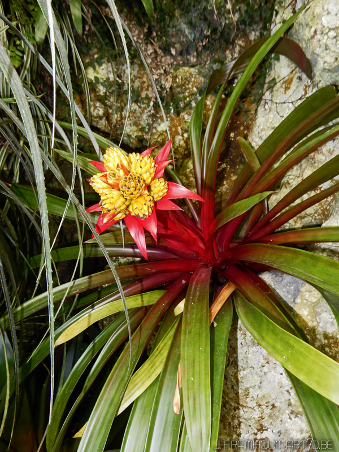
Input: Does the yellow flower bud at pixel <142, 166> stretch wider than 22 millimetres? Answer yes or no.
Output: yes
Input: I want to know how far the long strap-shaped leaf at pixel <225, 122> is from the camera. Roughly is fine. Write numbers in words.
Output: five hundred forty-seven millimetres
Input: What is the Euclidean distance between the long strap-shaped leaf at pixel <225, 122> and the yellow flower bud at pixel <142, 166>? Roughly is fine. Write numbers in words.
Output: two hundred fifty millimetres
